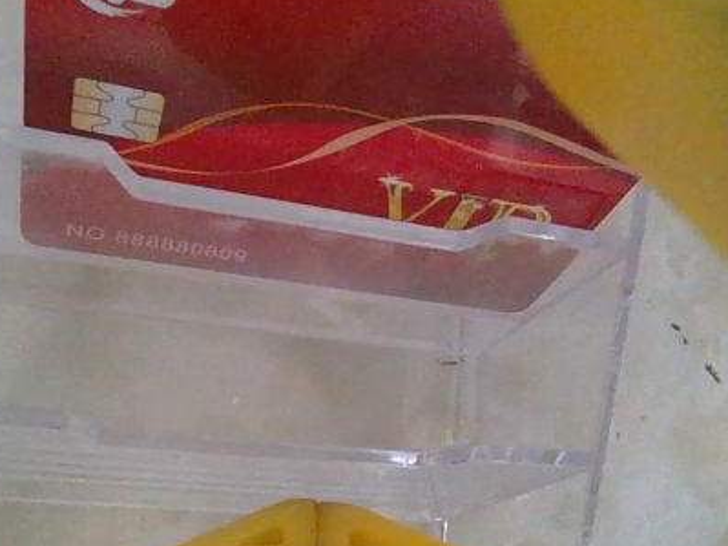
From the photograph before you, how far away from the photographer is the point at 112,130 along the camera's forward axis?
3.49 inches

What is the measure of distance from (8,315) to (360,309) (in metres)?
0.07

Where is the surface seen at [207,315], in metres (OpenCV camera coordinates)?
(-0.032, 0.009, 0.144)

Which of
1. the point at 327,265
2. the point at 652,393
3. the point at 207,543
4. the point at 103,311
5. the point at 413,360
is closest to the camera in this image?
the point at 207,543

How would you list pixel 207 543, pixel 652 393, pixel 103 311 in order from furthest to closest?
pixel 652 393
pixel 103 311
pixel 207 543

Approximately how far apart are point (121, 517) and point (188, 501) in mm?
13

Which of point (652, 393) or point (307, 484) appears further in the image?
point (652, 393)

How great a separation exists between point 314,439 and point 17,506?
0.192 feet

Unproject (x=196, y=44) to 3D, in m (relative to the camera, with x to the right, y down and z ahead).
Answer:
(-0.019, -0.026, 0.080)

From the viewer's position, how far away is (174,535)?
137 mm

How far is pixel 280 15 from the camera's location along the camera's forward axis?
7.9 cm

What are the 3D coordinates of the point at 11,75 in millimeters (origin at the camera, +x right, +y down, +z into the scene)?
(-69, -38, 135)

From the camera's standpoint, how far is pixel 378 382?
156 mm

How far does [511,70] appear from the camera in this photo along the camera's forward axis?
0.09 m

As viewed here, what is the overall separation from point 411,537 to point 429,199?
4.7 cm

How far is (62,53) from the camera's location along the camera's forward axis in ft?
0.26

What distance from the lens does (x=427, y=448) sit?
0.520 ft

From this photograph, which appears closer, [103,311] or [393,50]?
[393,50]

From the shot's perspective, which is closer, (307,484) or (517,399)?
(307,484)

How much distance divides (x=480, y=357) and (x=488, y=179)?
0.235ft

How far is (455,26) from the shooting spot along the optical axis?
8.3 cm

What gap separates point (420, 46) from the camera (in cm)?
8.4

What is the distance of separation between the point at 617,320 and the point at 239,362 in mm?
95
